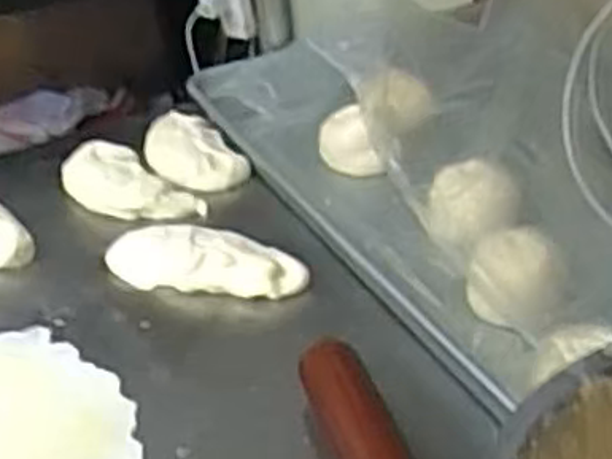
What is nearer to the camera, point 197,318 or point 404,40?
point 197,318

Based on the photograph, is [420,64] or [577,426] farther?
[420,64]

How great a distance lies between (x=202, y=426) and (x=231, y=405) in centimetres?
2.5

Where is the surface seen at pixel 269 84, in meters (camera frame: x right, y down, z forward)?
(-0.035, -0.137, 0.987)

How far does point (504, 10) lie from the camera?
3.445ft

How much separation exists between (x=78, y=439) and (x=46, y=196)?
0.347 m

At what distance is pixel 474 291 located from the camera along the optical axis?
2.360 ft

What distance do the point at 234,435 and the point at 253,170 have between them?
1.063 feet

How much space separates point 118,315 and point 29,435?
0.128m

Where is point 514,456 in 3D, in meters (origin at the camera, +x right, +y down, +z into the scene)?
(0.097, 0.106, 0.474)

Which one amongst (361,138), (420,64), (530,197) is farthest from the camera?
(420,64)

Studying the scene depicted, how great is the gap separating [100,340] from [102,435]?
0.100 m

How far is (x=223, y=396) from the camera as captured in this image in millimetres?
677

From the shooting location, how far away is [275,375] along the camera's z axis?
689 millimetres

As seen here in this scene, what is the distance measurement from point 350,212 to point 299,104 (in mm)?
201

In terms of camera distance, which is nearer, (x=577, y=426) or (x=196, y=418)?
(x=577, y=426)

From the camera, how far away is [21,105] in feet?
7.095

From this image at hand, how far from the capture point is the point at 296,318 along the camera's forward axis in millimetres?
750

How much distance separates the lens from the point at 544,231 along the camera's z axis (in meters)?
0.705

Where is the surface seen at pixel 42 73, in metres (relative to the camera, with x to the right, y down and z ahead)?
(-0.545, -0.321, 2.166)

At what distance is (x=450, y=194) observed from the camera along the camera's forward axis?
78.0cm

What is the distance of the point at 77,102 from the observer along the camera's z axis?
86.15 inches

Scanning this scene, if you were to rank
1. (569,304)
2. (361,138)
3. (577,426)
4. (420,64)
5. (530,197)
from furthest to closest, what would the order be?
(420,64) > (361,138) > (530,197) > (569,304) > (577,426)
